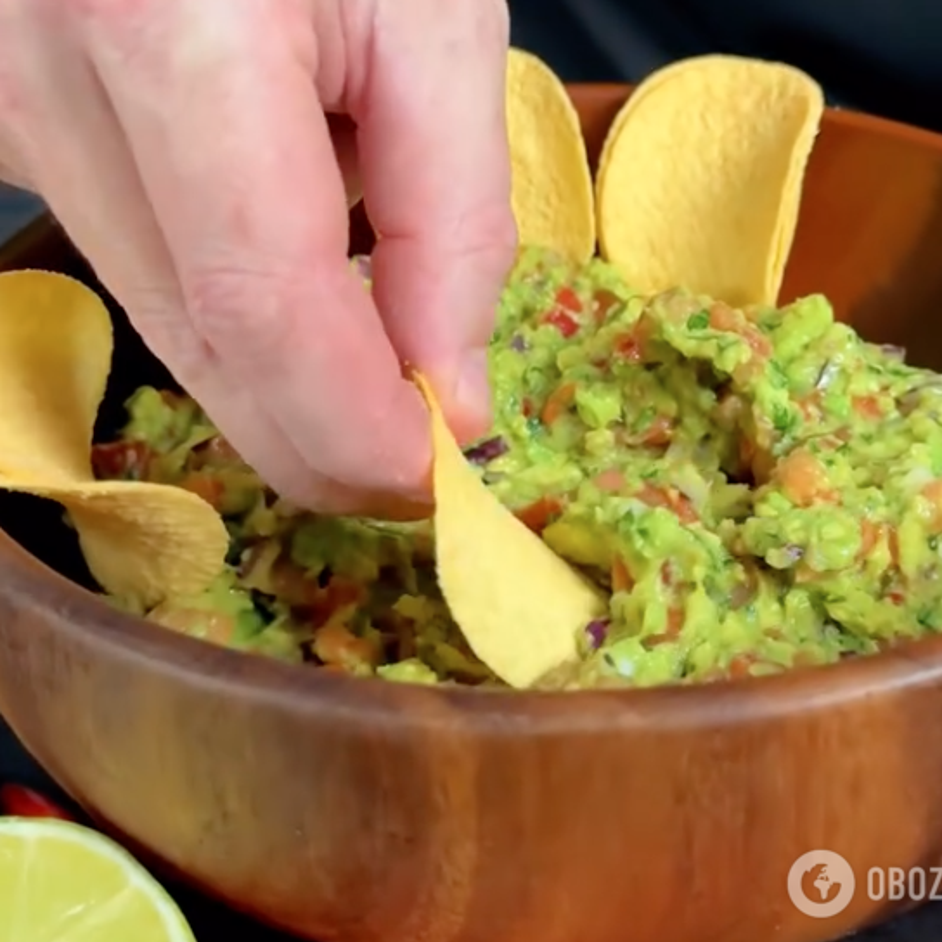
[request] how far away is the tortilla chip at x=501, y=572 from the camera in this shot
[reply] 17.6 inches.
